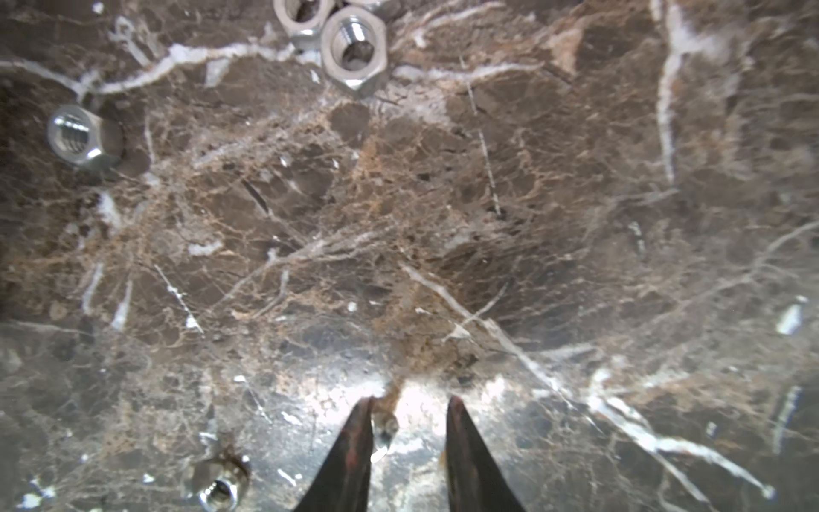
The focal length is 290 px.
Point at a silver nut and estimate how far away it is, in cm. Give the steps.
Position in the image: (83, 135)
Edge pixels: (73, 164), (95, 115)
Size in the image = √((95 - 73)² + (164 - 115)²) = 54 px
True size ≈ 2.1 cm
Distance from the camera = focal length × true size / size in the image = 290 × 2.1 / 54 = 11.3 cm
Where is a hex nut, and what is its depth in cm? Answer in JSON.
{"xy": [308, 18], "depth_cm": 11.3}
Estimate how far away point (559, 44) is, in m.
0.107
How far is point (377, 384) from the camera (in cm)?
12.5
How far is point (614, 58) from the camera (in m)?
0.106
